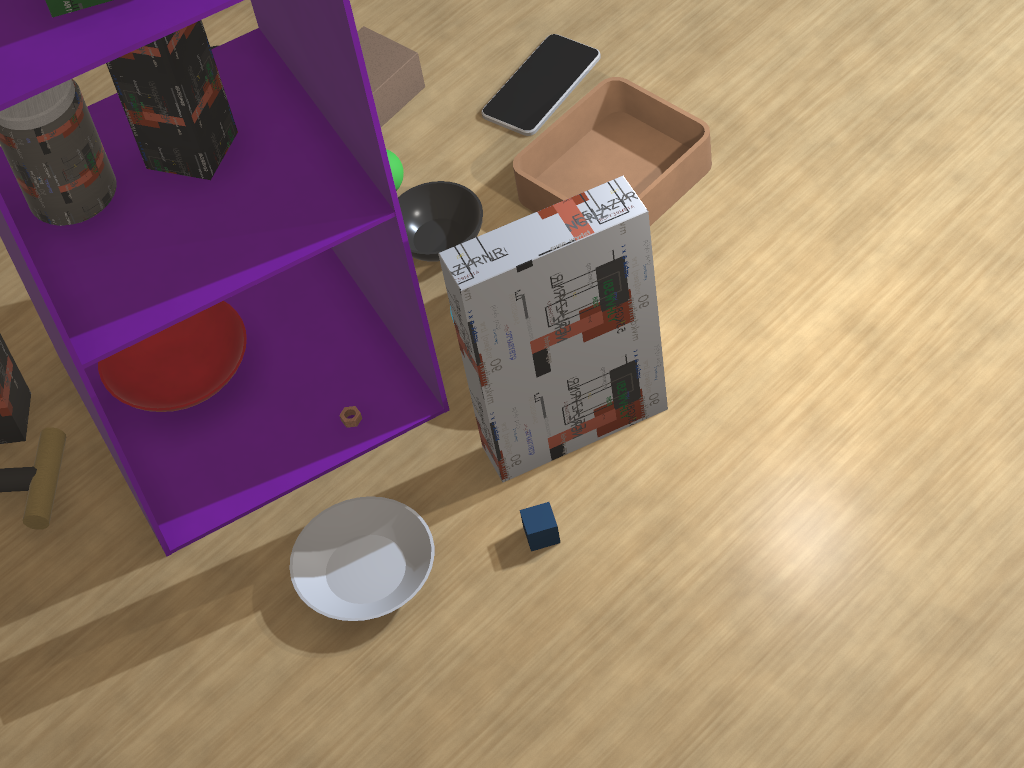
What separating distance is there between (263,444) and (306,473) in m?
0.063

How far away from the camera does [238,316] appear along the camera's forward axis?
6.923 feet

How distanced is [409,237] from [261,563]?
434 mm

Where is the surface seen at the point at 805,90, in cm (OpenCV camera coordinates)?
(33.7, -33.7, 227.3)

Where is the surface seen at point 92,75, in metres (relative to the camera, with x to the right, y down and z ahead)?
(-0.516, -0.379, 2.437)

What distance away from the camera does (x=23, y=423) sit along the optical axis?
2.096 metres

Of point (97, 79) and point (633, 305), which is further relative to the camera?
point (97, 79)

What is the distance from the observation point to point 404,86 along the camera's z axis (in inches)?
91.26

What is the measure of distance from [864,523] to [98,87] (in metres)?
1.106

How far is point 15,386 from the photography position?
2084 mm

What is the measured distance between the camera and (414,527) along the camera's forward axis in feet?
6.389

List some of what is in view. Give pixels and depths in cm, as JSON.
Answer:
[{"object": "bin", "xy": [614, 148], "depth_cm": 224.9}, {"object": "box", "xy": [176, 103], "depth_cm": 178.7}]

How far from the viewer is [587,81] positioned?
232.5 cm

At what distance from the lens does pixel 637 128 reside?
226.4 cm

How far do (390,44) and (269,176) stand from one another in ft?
1.686

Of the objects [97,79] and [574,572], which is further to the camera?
[97,79]

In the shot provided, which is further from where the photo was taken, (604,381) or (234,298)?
(234,298)

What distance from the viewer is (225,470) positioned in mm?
2035
